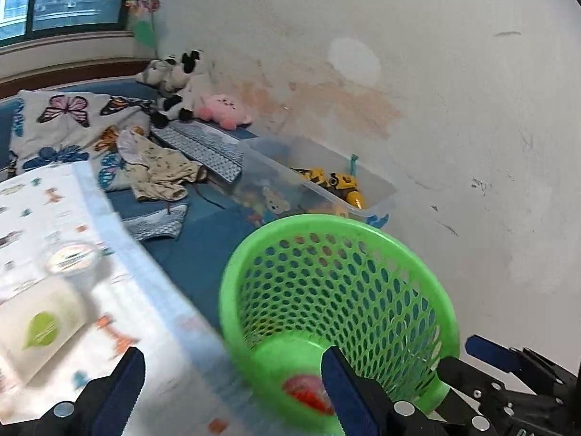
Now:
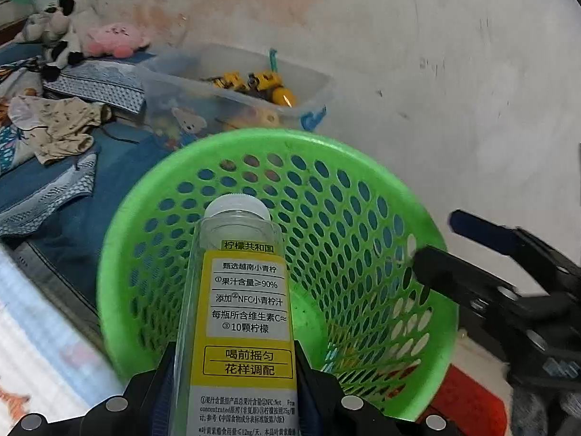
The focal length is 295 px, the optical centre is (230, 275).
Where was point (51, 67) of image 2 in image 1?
[161, 115]
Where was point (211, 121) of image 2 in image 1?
[294, 206]
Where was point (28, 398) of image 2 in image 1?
[138, 340]
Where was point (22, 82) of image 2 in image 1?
[134, 119]
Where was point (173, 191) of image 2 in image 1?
[276, 243]
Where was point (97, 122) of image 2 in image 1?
[192, 179]
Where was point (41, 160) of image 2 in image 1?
[136, 195]
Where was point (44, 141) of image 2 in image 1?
[143, 179]
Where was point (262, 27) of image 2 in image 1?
[349, 132]
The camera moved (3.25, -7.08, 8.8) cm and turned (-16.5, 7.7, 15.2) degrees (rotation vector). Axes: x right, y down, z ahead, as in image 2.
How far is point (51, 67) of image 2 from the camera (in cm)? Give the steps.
Same point in image 1: (161, 115)
Lens distortion: too large to triangulate
Depth ≈ 72.6 cm
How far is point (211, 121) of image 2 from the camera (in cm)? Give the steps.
Same point in image 1: (294, 206)
Lens distortion: too large to triangulate
Depth ≈ 58.9 cm
